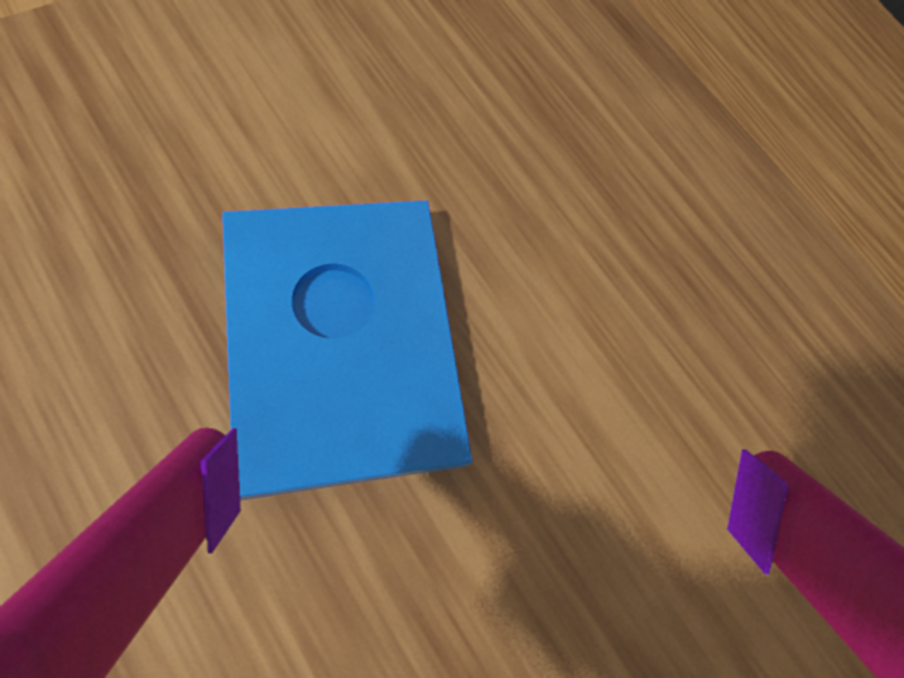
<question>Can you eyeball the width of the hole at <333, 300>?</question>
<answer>0.03m</answer>
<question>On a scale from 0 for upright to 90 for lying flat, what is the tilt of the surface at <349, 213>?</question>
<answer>90 deg</answer>
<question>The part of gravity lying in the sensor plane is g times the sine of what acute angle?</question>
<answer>21 deg</answer>
